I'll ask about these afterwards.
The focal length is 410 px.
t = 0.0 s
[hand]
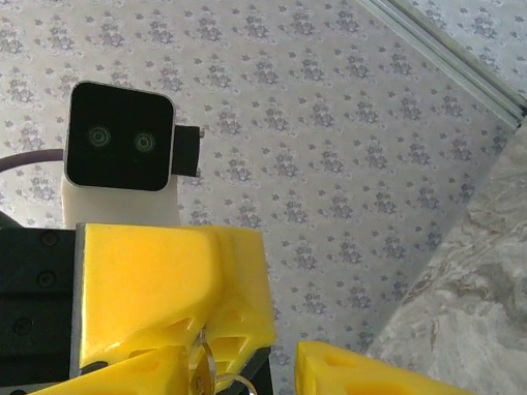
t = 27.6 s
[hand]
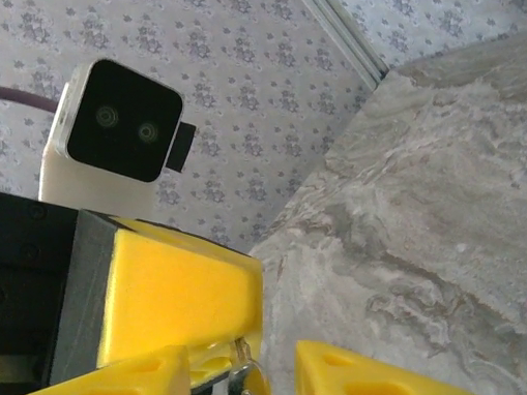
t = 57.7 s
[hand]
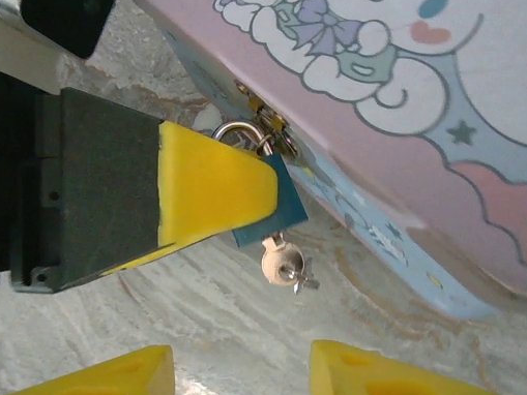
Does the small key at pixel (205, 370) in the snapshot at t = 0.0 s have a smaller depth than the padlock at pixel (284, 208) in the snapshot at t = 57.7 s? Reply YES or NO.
YES
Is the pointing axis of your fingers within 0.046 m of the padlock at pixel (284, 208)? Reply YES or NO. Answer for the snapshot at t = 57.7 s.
YES
